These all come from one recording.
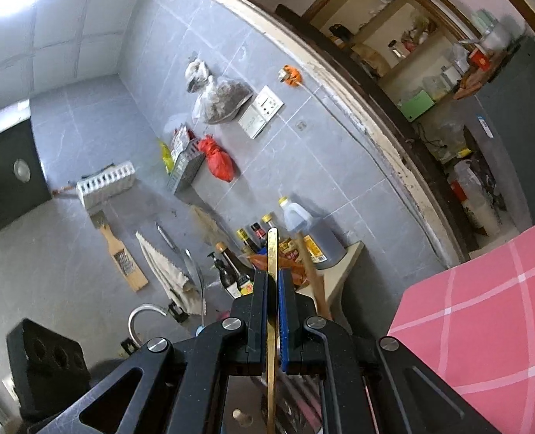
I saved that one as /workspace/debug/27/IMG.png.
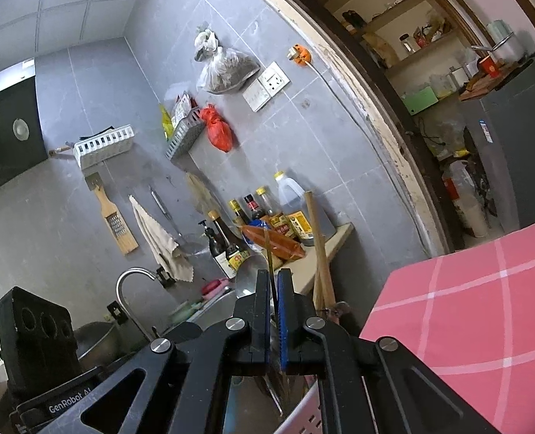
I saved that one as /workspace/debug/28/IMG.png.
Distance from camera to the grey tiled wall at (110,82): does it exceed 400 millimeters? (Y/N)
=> Y.
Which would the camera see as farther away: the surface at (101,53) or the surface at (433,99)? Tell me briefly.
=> My answer is the surface at (433,99).
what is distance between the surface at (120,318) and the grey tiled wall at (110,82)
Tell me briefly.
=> Close to 1100 millimeters.
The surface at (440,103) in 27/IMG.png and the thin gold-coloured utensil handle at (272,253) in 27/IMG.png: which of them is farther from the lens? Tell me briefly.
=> The more distant is the surface at (440,103) in 27/IMG.png.
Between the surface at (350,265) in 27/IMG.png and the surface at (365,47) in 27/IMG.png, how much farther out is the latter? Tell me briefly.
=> Estimated 788 millimeters.
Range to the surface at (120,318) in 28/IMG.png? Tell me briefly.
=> Close to 644 millimeters.
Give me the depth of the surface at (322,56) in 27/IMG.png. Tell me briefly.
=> The depth is 565 millimeters.
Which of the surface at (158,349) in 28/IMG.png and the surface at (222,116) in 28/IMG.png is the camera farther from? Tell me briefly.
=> That's the surface at (222,116) in 28/IMG.png.
